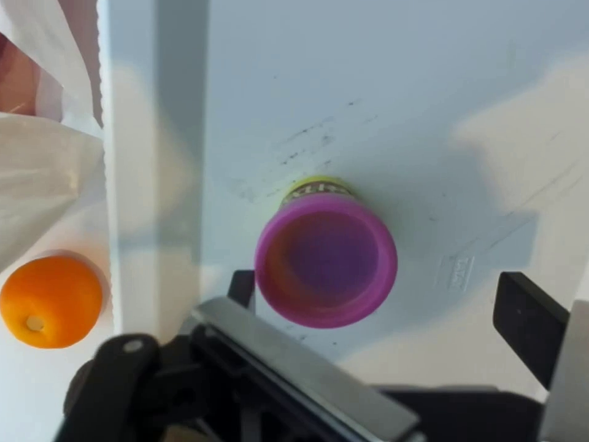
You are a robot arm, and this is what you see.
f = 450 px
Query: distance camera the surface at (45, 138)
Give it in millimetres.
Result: 188 millimetres
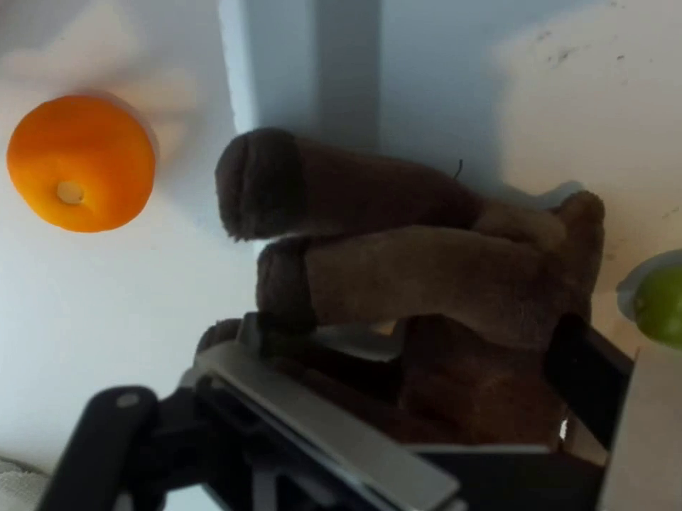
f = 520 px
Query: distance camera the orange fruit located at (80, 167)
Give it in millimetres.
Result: 264 millimetres
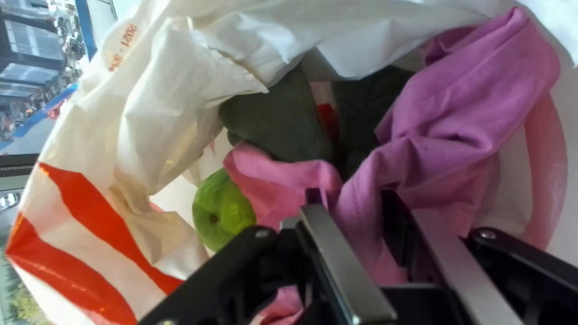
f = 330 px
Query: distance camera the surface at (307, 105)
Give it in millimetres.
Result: 182 millimetres
